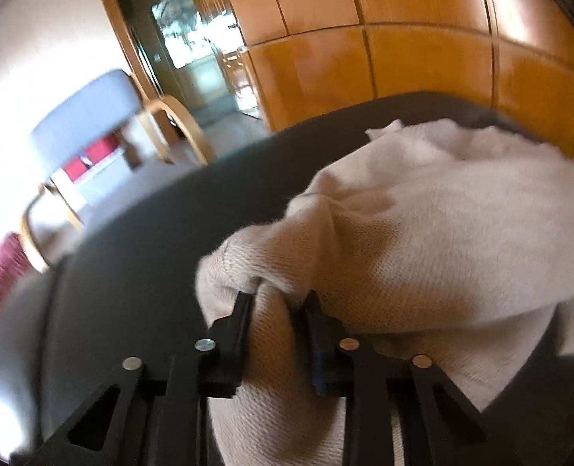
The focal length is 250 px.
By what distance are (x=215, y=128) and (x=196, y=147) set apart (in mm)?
2074

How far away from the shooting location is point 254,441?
0.06 meters

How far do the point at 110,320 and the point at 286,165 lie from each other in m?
0.26

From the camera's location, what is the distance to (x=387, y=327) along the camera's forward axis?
0.337 ft

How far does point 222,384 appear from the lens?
59mm

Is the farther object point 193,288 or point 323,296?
point 193,288

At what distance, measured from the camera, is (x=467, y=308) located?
0.09 meters

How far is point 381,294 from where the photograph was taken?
10.9 centimetres

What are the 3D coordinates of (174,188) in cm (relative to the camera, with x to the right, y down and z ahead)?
(-16.4, -6.6, 32.8)

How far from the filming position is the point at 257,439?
0.06 metres

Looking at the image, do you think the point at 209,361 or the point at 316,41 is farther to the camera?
the point at 316,41

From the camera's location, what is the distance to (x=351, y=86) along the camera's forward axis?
715 millimetres

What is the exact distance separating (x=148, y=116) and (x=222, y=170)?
64.8cm

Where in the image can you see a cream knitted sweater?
(429,225)

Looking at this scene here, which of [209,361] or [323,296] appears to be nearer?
[209,361]

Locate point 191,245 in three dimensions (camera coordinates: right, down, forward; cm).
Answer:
(-9.3, 1.2, 22.6)

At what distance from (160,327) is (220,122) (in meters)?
2.68

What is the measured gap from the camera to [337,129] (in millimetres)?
338
